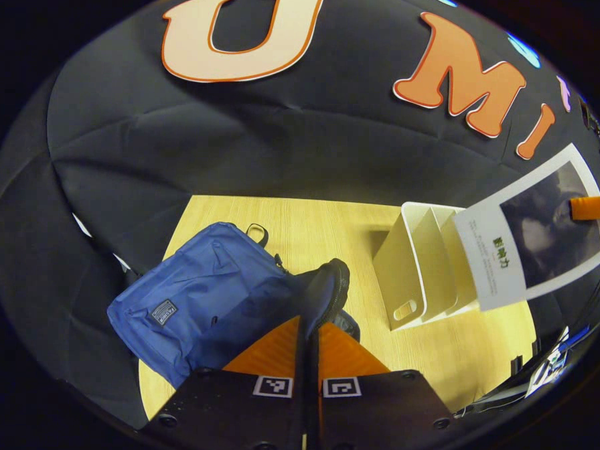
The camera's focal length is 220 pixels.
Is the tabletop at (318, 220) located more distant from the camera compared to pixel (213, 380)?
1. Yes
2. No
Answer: 1. Yes
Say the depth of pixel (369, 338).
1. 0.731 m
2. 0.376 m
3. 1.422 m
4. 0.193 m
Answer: 2. 0.376 m
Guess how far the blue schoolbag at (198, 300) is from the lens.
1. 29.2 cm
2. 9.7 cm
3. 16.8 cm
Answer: 1. 29.2 cm
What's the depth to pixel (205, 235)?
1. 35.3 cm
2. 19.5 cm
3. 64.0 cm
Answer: 1. 35.3 cm
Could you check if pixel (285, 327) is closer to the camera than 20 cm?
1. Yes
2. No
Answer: 1. Yes
